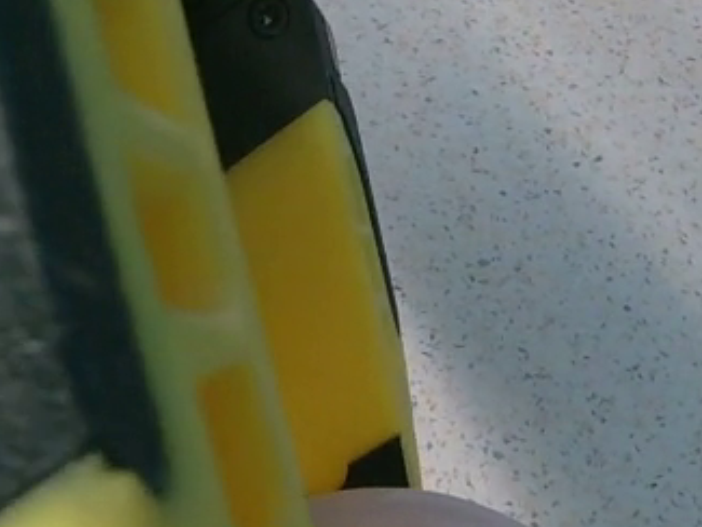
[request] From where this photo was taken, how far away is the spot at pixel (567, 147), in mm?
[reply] About 397 millimeters
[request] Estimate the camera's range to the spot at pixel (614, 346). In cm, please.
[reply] About 33.9 centimeters
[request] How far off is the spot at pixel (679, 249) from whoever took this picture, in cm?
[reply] About 37.0 centimeters
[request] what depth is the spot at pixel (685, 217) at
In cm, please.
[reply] About 38.0 centimeters
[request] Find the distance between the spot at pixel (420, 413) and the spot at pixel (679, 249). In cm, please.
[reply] About 14.4 centimeters
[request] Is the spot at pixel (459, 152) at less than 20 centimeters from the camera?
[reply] No
